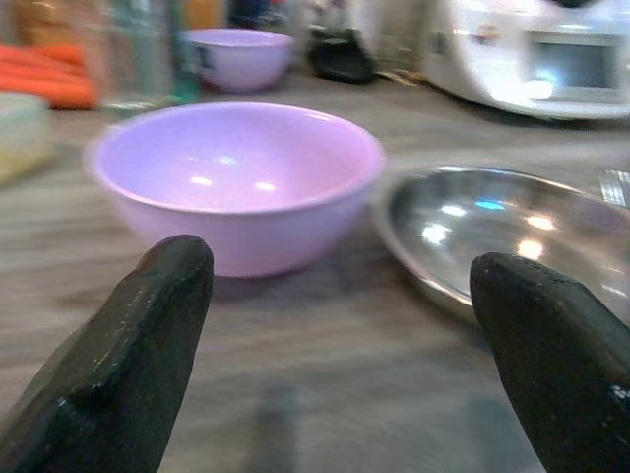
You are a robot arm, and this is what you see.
how far away is point (335, 273) from the camera in this shot
(in centimeters)
22.1 centimetres
Which lies at the greater depth: point (145, 312) or point (441, 148)?
point (441, 148)
What distance is point (531, 335) from the camera at (centimeters)?
7.7 centimetres
Which is farther away in this picture, point (574, 75) or point (307, 441)?
point (574, 75)
Under 60 centimetres from the camera, point (445, 245)?
yes
What is the distance between point (145, 312) and point (531, 335), measured point to point (centimeters)?
7.0 centimetres
